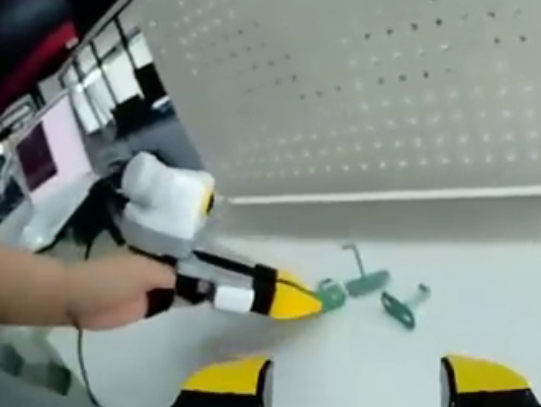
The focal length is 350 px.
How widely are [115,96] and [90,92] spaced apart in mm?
495

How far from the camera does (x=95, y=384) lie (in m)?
0.37

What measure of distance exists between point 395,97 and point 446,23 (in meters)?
0.10

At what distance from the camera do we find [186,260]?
0.28m

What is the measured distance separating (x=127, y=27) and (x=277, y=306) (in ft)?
18.06

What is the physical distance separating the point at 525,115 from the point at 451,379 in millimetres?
307

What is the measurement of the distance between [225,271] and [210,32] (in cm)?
31.1

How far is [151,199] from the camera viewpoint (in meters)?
0.26

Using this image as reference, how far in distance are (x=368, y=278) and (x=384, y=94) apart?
194mm

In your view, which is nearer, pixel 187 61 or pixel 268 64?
pixel 268 64

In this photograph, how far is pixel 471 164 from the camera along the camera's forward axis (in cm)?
33.4

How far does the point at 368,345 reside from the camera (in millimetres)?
265

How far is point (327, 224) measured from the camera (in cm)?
43.8

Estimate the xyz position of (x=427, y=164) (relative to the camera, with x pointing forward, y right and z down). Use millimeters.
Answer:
(367, 177, -45)

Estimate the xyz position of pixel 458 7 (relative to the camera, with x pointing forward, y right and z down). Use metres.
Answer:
(0.247, 0.161, -0.183)

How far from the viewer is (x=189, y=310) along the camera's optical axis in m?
0.41

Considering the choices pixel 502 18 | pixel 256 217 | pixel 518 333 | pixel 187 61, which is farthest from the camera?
pixel 256 217

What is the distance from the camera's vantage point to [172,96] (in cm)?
53.3

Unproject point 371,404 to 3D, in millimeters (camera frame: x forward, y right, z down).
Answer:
(218, 66, 149)

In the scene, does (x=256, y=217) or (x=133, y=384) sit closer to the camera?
(x=133, y=384)

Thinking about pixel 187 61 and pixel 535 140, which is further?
pixel 187 61

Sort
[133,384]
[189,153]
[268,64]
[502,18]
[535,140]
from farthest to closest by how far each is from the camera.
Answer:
[189,153], [268,64], [133,384], [535,140], [502,18]

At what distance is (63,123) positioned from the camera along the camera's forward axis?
2.589 ft
